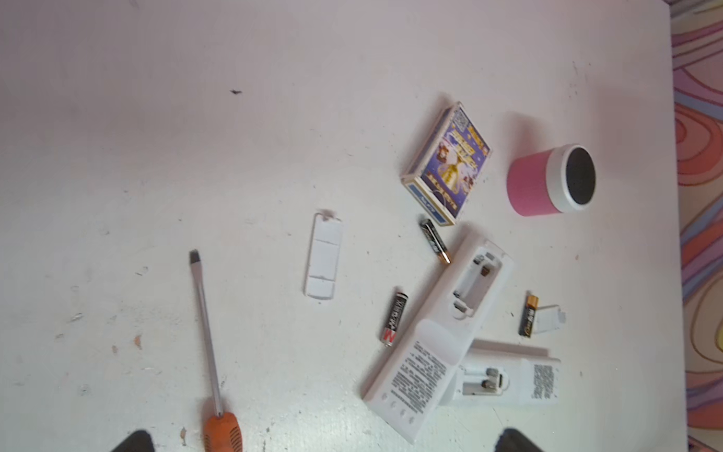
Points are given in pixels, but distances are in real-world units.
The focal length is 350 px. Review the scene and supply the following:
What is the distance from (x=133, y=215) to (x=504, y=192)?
1.148ft

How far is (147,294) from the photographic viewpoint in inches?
7.81

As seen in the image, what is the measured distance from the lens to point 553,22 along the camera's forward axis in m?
0.471

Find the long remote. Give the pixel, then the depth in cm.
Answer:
[438,341], 29.4 cm

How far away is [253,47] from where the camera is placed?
0.251 metres

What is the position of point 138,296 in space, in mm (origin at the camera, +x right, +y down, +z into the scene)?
(-135, 40, 196)

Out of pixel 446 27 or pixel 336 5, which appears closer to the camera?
pixel 336 5

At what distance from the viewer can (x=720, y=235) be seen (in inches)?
25.76

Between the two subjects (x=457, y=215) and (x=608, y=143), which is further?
(x=608, y=143)

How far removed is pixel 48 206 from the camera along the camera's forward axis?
176 mm

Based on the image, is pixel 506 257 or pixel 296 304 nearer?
pixel 296 304

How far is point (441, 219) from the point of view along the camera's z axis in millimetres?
328

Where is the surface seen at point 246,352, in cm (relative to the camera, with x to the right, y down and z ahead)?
(-8.0, 8.2, 22.9)

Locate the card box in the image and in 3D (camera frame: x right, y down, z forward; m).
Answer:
[450, 162], at (0.076, -0.051, 0.326)

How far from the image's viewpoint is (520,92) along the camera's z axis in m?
0.425

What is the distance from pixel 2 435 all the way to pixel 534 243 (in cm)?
46.9

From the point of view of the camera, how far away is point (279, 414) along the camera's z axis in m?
0.238

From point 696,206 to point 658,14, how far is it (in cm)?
30.6
